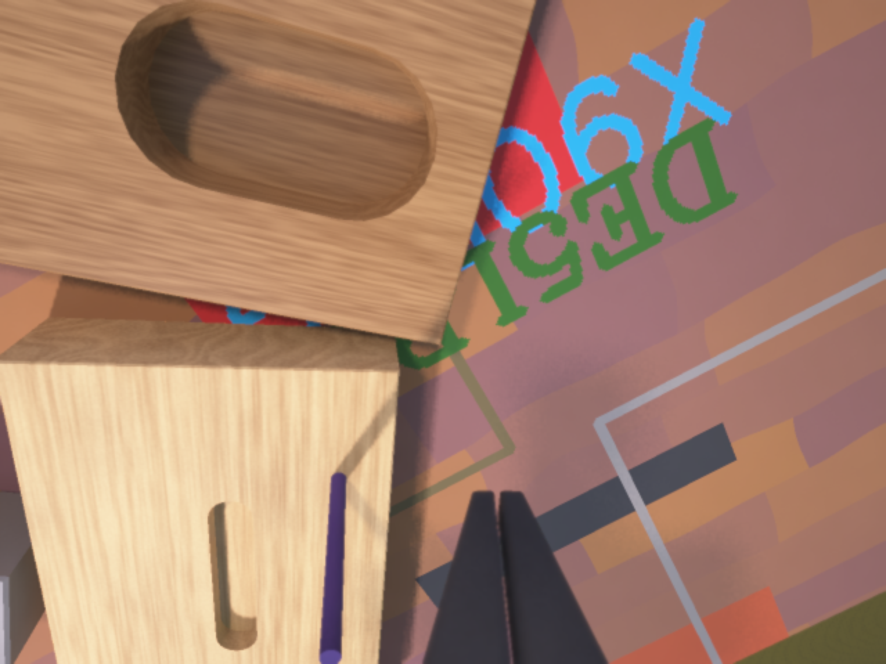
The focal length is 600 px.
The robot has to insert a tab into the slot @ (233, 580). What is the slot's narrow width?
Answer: 12 mm
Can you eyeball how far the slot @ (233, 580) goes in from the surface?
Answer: 7 mm
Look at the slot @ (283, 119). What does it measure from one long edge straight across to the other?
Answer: 38 mm
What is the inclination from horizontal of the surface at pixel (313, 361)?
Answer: 89°
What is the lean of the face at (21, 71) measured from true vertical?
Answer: 90°
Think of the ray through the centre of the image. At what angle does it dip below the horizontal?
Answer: 66°
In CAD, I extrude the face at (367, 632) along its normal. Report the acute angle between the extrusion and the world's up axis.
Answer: 0°
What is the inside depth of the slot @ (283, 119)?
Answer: 22 mm
